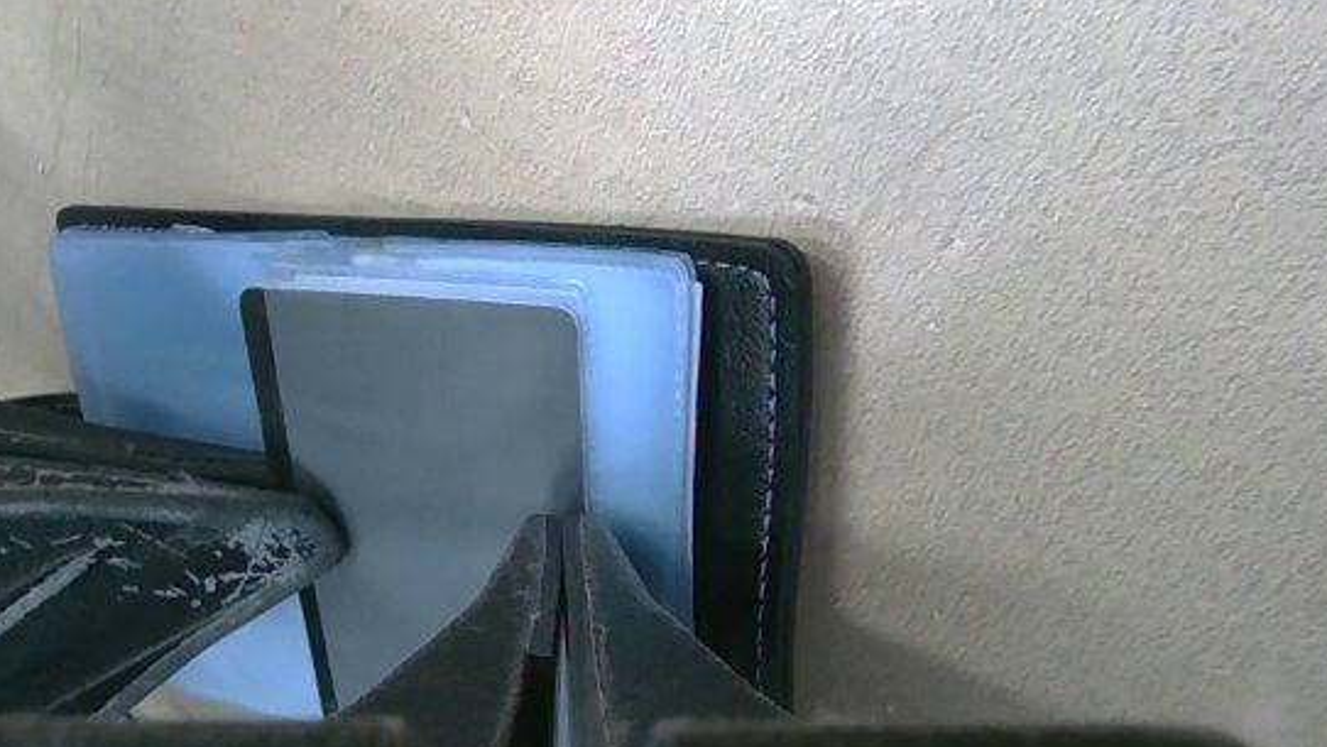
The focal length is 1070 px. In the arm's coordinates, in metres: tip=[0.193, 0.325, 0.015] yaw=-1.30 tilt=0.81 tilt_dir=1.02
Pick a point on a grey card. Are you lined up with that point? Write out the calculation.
Grey card: at (422, 395)
Spot straight below the gripper: (597, 515)
Offset right in the picture ≈ -0.024 m
Offset up in the picture ≈ 0.016 m
Picture right, in the arm's axes = (cos(yaw), sin(yaw)) = (cos(-1.30), sin(-1.30)) = (0.267, -0.964)
Picture up, in the arm's axes = (-sin(yaw), cos(yaw)) = (0.964, 0.267)
Move = offset right · picture right + offset up · picture up = -0.024 · (0.267, -0.964) + 0.016 · (0.964, 0.267) = (0.009, 0.027) m
Goal = tip + move = (0.193, 0.325) + (0.009, 0.027) = (0.202, 0.352) m
Length of the move = √(0.009² + 0.027²) = 0.028 m
Lined up (within 0.02 m)? 0.028 ≥ 0.02, so no
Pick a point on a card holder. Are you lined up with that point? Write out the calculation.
Card holder: at (752, 268)
Spot straight below the gripper: (597, 515)
Offset right in the picture ≈ 0.026 m
Offset up in the picture ≈ 0.041 m
Picture right, in the arm's axes = (cos(yaw), sin(yaw)) = (cos(-1.30), sin(-1.30)) = (0.267, -0.964)
Picture up, in the arm's axes = (-sin(yaw), cos(yaw)) = (0.964, 0.267)
Move = offset right · picture right + offset up · picture up = 0.026 · (0.267, -0.964) + 0.041 · (0.964, 0.267) = (0.046, -0.014) m
Goal = tip + move = (0.193, 0.325) + (0.046, -0.014) = (0.239, 0.311) m
Length of the move = √(0.046² + (-0.014)²) = 0.048 m
Lined up (within 0.02 m)? 0.048 ≥ 0.02, so no
